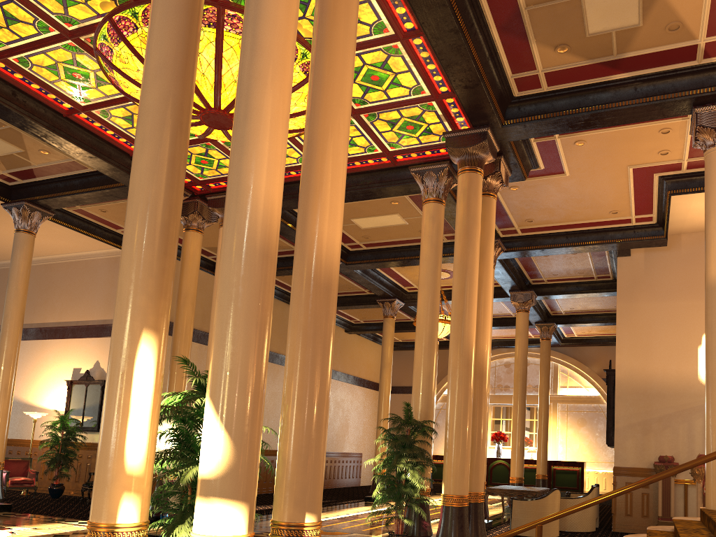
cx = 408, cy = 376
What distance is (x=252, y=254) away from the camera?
3.69 metres

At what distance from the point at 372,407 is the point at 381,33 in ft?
63.9

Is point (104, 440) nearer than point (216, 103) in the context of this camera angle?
Yes

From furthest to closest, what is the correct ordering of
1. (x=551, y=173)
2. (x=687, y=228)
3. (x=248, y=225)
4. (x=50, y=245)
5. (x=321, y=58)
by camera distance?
(x=50, y=245) → (x=687, y=228) → (x=551, y=173) → (x=321, y=58) → (x=248, y=225)

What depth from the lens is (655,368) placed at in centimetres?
1278

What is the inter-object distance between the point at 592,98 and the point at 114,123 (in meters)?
6.97

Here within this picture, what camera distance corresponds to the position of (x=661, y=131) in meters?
8.78

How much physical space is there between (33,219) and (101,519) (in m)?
10.5

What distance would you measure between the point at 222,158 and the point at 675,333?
9.53 metres

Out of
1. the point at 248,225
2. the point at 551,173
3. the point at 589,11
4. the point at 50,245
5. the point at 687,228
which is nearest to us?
the point at 248,225

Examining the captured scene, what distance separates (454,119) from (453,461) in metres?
4.83

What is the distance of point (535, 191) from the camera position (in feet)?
35.9

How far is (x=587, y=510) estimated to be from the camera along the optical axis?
40.0ft

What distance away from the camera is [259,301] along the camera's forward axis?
3698 millimetres

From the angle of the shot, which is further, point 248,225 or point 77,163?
point 77,163

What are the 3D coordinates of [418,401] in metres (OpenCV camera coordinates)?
(0.19, 0.36, 9.13)

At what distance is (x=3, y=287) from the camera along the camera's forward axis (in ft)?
56.4

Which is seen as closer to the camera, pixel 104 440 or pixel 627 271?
pixel 104 440

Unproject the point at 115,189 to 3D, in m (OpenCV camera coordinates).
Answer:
(-5.26, -3.37, 10.92)

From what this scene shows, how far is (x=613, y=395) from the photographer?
42.8 ft

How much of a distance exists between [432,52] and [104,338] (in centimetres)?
1183

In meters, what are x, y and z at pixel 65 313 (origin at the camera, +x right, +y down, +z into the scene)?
(-9.06, -1.68, 16.13)

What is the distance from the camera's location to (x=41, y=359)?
53.3 ft
